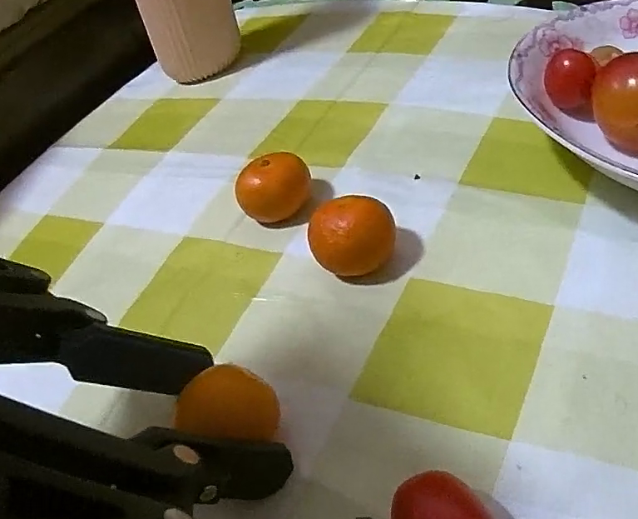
- How far is the surface at <77, 406> from where the picture was taken? Reply in plain English.
- About 231 mm.
- Depth estimate for the surface at <353, 437>, please. Reply in plain English.
- About 192 mm from the camera.
- Determine whether the surface at <197, 341> or the surface at <363, 399> is closer to the camera. Reply in plain English.
- The surface at <363, 399> is closest.
- So how far away from us is the surface at <536, 199> in this picture? Reply in plain English.
- The depth is 250 mm.
- camera to the surface at <526, 41> distance pls
Reply in plain English.
- Looks like 284 mm.
